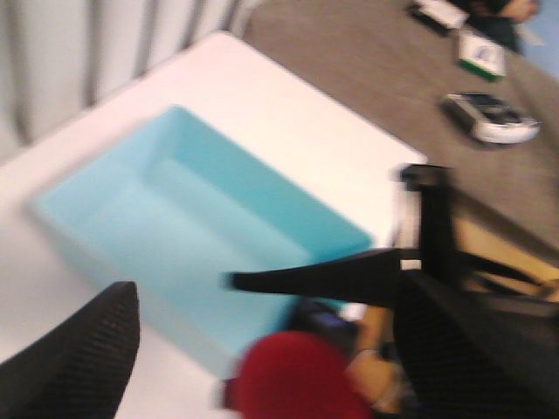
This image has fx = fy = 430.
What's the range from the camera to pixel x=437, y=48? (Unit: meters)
Roughly 1.253 meters.

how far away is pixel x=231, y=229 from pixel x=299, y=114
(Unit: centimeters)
Roughly 30.6 centimeters.

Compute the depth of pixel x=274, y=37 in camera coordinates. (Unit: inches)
Roughly 37.3 inches.

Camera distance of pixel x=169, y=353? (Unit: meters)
Roughly 0.479 meters.

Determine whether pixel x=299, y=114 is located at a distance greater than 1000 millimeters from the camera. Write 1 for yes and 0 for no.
0

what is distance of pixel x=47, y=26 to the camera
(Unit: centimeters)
Roughly 46.1 centimeters.

